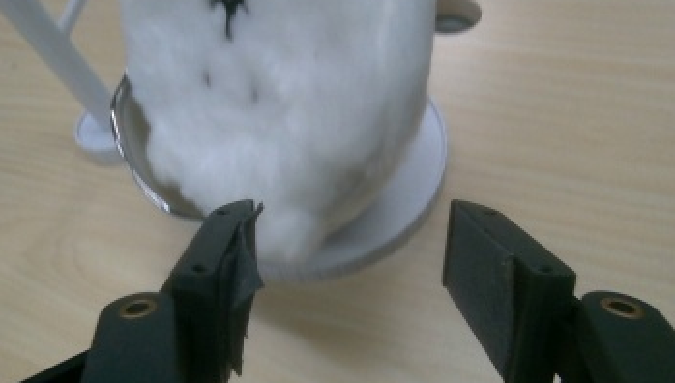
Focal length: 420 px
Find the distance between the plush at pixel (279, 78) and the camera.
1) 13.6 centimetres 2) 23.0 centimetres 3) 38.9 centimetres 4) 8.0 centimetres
1
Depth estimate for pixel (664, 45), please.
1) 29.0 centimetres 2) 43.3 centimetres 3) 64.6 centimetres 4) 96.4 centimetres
1
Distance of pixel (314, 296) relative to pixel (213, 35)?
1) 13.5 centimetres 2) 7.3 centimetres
1
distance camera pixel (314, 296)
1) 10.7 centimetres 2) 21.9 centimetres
2
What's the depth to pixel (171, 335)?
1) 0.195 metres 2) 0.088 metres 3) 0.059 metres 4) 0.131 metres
3
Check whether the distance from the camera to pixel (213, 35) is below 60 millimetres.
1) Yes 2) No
2
